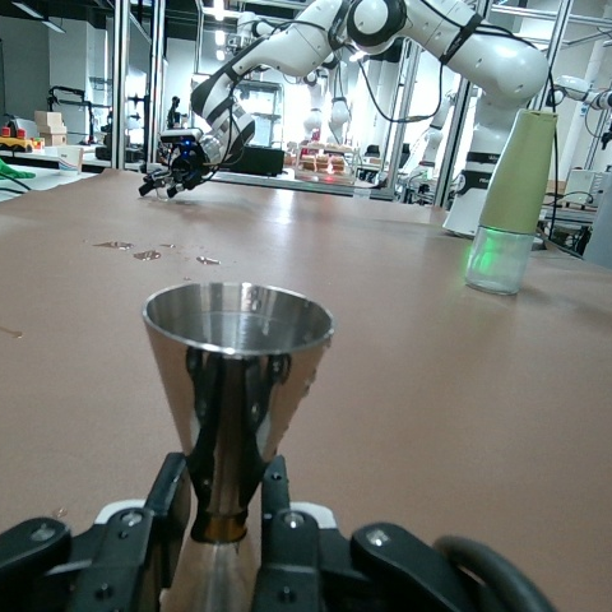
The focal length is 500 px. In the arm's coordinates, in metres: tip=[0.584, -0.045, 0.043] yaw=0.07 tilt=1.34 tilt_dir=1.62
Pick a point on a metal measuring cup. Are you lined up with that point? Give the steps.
Metal measuring cup: at (236, 370)
Where the gripper would land if it went straight down: (224, 498)
Offset right in the image ~ 0.000 m
Offset up in the image ~ -0.041 m, ignoring height (the point only appears above the landing spot because of the viewpoint)
Image right, in the arm's axes = (cos(yaw), sin(yaw)) = (cos(0.07), sin(0.07)) = (0.998, 0.070)
Image up, in the arm's axes = (-sin(yaw), cos(yaw)) = (-0.070, 0.998)
Move = offset right * image right + offset up * image up = 0.000 * (0.998, 0.070) + (-0.041) * (-0.070, 0.998) = (0.003, -0.041) m
Target = tip + move = (0.584, -0.045) + (0.003, -0.041) = (0.587, -0.086) m
Length of the move = sqrt(0.003**2 + (-0.041)**2) = 0.041 m
Lined up (within 0.02 m)? 0.041 >= 0.02, so no
